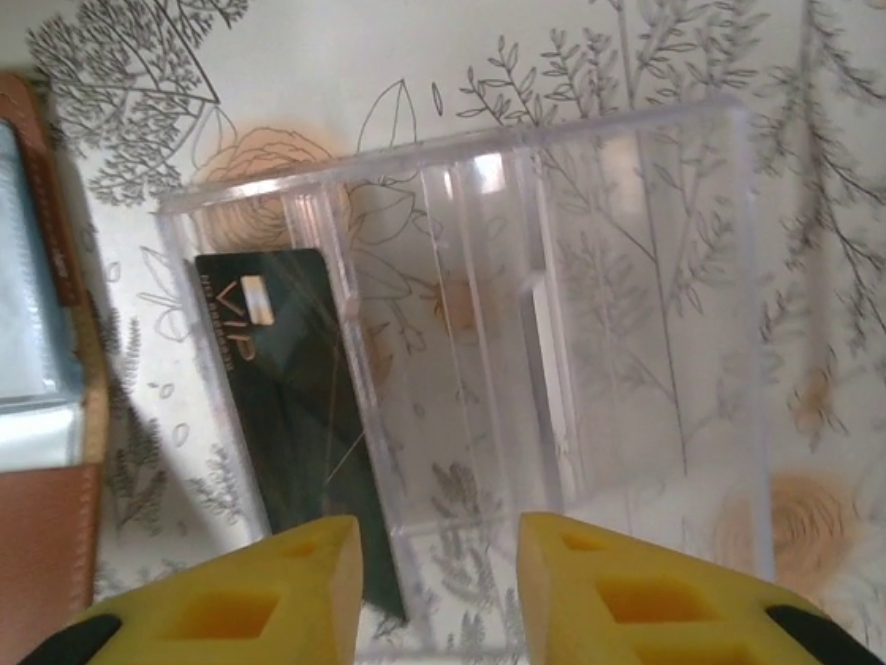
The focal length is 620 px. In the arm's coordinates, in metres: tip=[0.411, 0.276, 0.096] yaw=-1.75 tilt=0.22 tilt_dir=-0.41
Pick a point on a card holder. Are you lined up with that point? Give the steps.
Card holder: pixel (2, 545)
Going straight down, the gripper lands at: (421, 376)
Offset right in the picture ≈ -0.105 m
Offset up in the picture ≈ -0.034 m
Picture right, in the arm's axes = (cos(yaw), sin(yaw)) = (cos(-1.75), sin(-1.75)) = (-0.178, -0.984)
Picture up, in the arm's axes = (-sin(yaw), cos(yaw)) = (0.984, -0.178)
Move = offset right × picture right + offset up × picture up = -0.105 × (-0.178, -0.984) + (-0.034) × (0.984, -0.178) = (-0.015, 0.109) m
Goal = tip + move = (0.411, 0.276) + (-0.015, 0.109) = (0.396, 0.385) m
Length of the move = √((-0.015)² + 0.109²) = 0.110 m
Lined up (within 0.02 m)? 0.110 ≥ 0.02, so no
